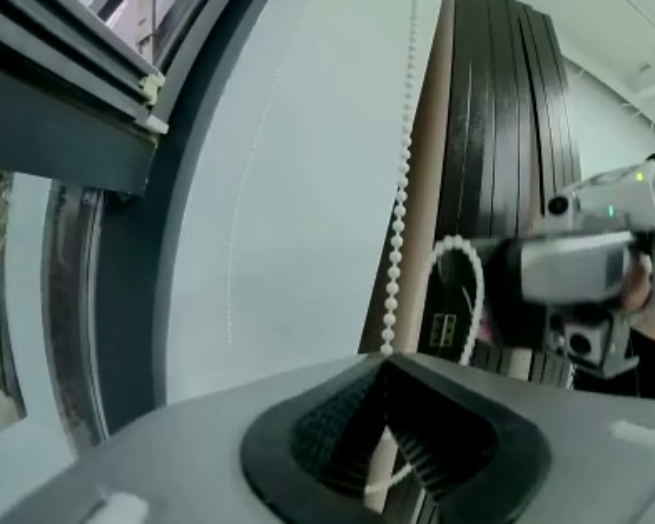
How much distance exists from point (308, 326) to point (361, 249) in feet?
0.36

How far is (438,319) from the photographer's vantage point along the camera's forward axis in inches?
13.22

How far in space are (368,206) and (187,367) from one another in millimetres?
314

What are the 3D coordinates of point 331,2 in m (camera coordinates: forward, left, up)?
(0.251, 0.013, 0.360)

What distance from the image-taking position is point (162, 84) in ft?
0.70

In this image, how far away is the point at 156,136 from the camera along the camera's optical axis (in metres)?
0.25

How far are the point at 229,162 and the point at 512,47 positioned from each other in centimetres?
67.0

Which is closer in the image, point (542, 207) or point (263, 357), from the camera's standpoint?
point (263, 357)

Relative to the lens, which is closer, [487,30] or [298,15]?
[298,15]

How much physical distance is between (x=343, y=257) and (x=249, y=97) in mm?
229

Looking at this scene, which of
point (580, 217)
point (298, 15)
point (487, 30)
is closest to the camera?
point (580, 217)

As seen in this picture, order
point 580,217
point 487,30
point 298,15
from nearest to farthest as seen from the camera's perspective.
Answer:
1. point 580,217
2. point 298,15
3. point 487,30

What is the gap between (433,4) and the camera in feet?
0.78

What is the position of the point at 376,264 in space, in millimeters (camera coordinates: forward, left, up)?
(286, -56, -3)

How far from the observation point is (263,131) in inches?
10.92

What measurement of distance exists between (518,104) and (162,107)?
638 millimetres

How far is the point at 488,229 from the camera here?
0.42m

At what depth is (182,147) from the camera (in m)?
0.26

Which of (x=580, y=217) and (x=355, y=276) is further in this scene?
(x=355, y=276)

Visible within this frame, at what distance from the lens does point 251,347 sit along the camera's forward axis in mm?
306

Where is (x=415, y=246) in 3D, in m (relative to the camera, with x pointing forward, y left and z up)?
(0.334, -0.121, 0.021)

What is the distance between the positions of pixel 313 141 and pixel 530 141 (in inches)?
18.80

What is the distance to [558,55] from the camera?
35.0 cm
